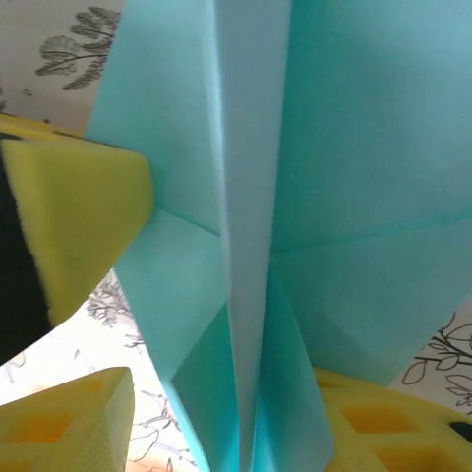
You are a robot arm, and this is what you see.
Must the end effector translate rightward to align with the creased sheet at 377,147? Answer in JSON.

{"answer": true}

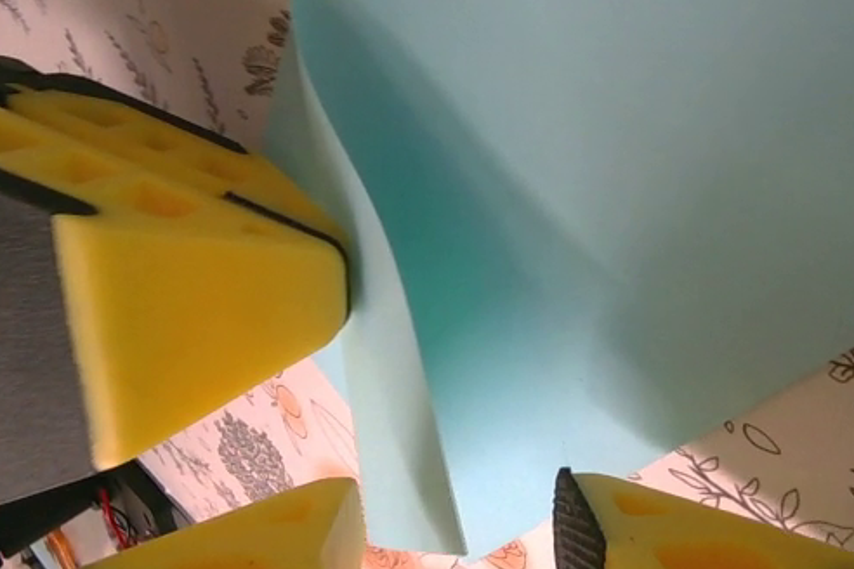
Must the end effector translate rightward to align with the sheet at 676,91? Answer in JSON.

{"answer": true}

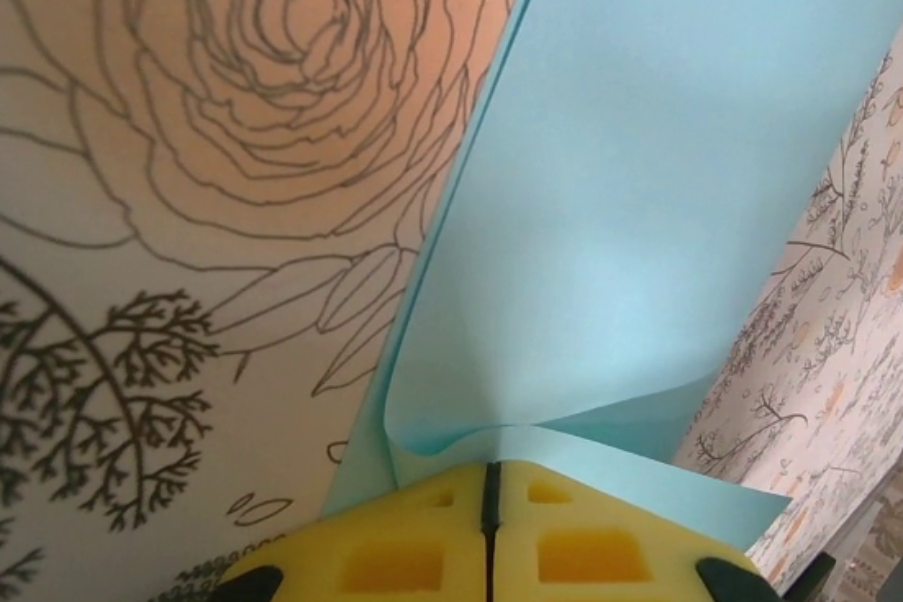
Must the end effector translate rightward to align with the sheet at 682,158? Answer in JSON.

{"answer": true}

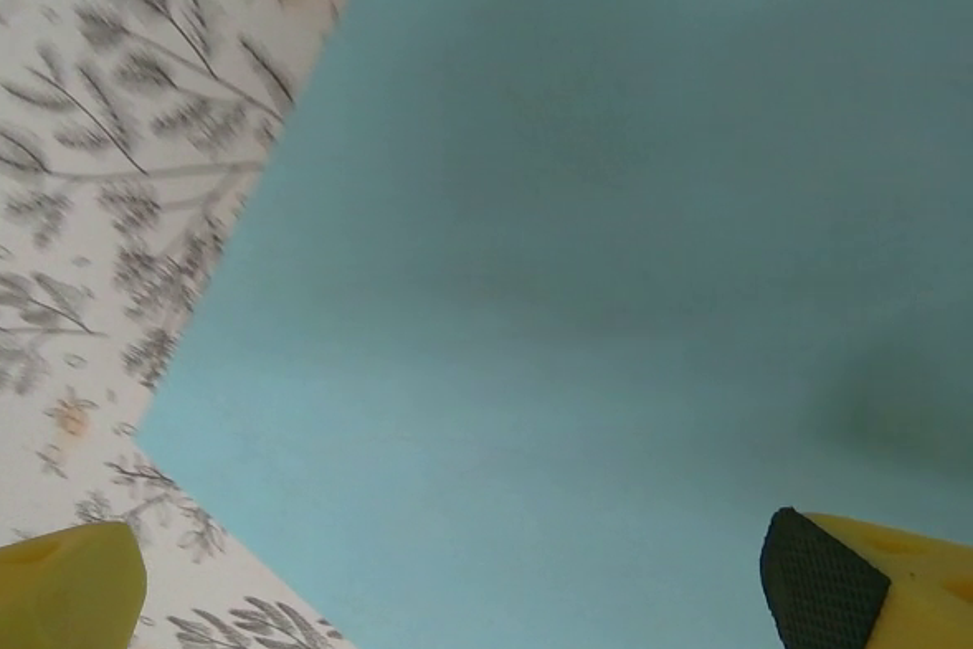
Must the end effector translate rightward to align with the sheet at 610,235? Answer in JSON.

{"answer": true}

